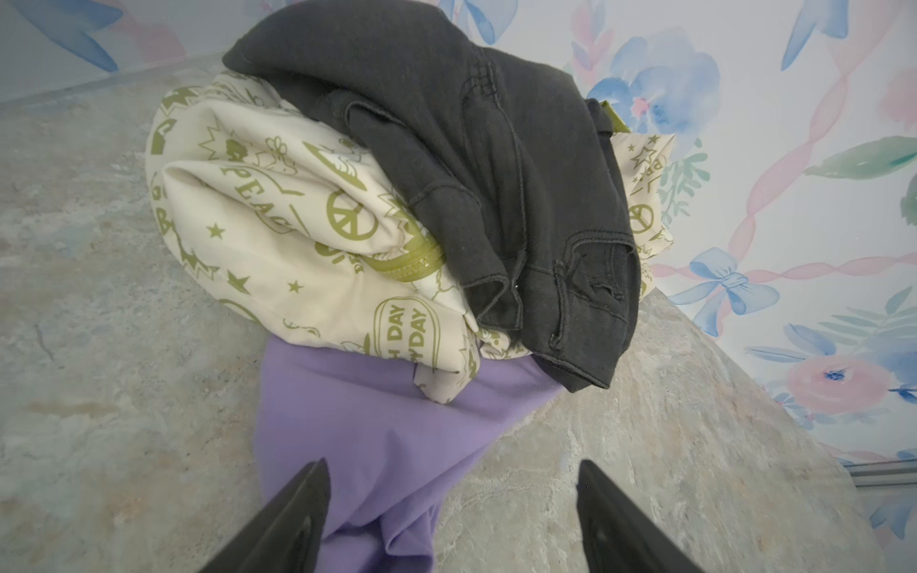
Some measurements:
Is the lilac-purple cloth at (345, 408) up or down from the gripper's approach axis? down
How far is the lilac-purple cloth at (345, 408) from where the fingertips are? ~8.5 cm
